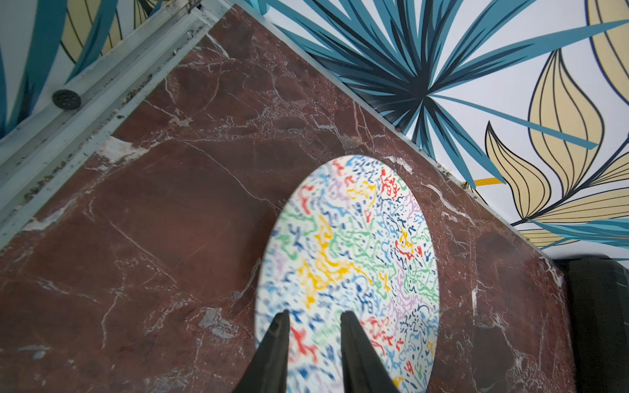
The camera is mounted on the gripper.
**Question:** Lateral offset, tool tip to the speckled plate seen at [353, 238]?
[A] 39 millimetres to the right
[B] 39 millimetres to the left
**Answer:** [A] 39 millimetres to the right

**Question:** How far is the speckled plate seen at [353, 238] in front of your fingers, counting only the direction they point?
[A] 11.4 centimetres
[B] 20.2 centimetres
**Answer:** [A] 11.4 centimetres

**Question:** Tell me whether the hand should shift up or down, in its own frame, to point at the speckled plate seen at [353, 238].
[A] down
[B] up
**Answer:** [A] down

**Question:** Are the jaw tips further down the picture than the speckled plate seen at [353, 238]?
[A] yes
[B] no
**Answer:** [A] yes

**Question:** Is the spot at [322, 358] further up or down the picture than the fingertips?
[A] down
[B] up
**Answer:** [A] down

